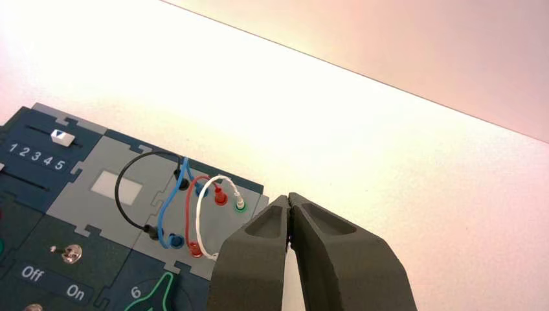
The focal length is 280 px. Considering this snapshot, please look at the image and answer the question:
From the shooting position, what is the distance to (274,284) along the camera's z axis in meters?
0.069

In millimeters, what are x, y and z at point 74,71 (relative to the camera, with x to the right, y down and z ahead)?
(-332, -145, 462)

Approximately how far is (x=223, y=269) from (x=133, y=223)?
0.802 feet

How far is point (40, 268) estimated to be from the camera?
0.836 ft

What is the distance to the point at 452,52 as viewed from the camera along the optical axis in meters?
0.405

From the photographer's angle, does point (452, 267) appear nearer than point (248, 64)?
Yes

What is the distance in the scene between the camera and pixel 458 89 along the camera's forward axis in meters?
0.447

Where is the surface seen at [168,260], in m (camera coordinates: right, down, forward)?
(-0.099, 0.100, 0.265)

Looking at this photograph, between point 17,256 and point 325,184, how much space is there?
35.5 cm

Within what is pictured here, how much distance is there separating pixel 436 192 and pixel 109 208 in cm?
43.5

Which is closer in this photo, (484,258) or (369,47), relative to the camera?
(484,258)

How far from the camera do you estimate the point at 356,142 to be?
438mm

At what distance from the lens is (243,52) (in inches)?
19.89

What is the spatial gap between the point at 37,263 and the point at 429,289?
43.9 cm

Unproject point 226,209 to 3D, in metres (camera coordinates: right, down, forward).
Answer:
(-0.046, 0.056, 0.291)

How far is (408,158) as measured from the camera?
0.432 metres

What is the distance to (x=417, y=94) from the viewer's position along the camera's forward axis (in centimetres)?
48.5

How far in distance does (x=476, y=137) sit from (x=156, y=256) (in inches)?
20.15

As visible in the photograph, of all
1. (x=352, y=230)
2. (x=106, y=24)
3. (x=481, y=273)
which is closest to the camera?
(x=352, y=230)

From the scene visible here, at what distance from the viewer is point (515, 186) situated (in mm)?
422

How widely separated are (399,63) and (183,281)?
1.465 ft

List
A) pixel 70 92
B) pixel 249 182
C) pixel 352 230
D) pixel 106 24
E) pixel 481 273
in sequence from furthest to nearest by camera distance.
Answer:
pixel 106 24 → pixel 70 92 → pixel 481 273 → pixel 249 182 → pixel 352 230

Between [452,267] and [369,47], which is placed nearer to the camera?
[452,267]
